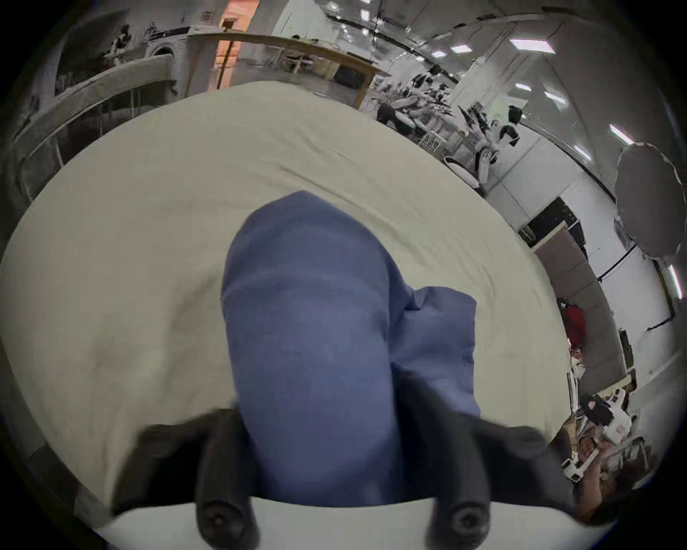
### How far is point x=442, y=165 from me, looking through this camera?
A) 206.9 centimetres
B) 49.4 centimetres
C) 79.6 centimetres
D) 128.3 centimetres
C

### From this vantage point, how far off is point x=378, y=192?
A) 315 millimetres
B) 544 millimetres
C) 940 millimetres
A

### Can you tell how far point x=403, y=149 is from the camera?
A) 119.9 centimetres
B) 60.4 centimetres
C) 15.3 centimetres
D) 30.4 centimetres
B

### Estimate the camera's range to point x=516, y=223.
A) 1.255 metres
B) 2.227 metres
B

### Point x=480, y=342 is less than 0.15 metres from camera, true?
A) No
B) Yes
A

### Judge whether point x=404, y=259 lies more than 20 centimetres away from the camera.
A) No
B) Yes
B

